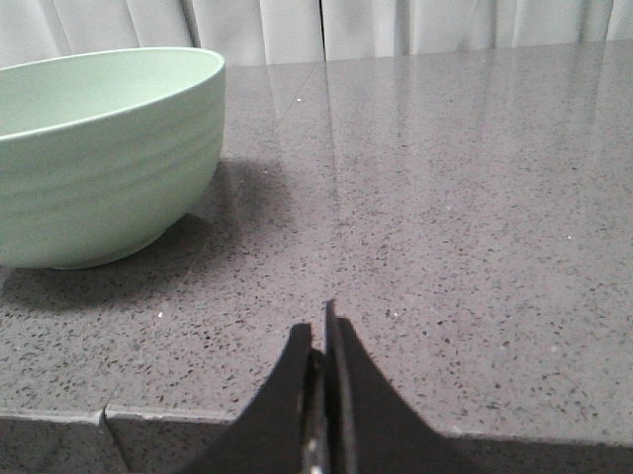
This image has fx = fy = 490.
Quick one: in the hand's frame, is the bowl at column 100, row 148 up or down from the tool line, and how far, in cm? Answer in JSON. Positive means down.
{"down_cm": -2.8}
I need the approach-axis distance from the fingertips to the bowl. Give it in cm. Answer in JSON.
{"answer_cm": 11.0}
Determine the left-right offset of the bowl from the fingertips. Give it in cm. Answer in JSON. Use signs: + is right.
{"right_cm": -9.5}
